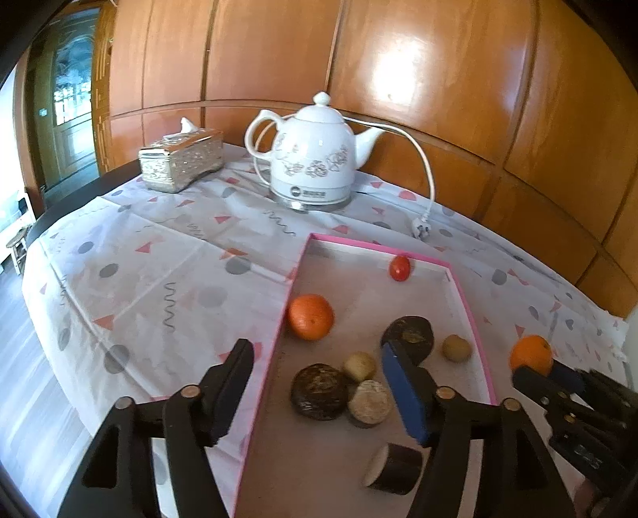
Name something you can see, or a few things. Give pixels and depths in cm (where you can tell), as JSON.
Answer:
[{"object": "silver tissue box", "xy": [182, 159], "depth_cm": 38.1}, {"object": "white kettle", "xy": [315, 159], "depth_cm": 33.8}, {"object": "pale yellowish fruit", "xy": [360, 365], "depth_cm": 17.3}, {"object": "pink-rimmed tray", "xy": [464, 295]}, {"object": "cherry tomato", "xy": [400, 267], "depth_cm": 27.2}]

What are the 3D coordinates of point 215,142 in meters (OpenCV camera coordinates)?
(-0.223, -0.296, 0.444)

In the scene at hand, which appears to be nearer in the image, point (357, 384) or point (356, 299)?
point (357, 384)

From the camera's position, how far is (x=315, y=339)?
0.20m

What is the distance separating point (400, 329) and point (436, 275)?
0.440ft

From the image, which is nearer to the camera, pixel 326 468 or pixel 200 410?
pixel 200 410

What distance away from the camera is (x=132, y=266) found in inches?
9.70

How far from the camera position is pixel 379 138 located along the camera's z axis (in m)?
0.43

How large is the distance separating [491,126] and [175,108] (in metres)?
0.86

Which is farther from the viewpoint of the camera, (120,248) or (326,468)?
(120,248)

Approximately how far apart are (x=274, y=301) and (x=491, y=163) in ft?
1.59

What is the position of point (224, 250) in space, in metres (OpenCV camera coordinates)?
(-0.115, -0.035, 0.290)

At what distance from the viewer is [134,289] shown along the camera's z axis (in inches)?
8.67

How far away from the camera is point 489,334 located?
244 millimetres

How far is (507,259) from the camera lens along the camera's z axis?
0.39 m

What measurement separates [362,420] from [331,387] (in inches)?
1.26

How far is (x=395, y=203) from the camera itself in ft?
1.50

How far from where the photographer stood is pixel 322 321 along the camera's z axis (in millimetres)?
190
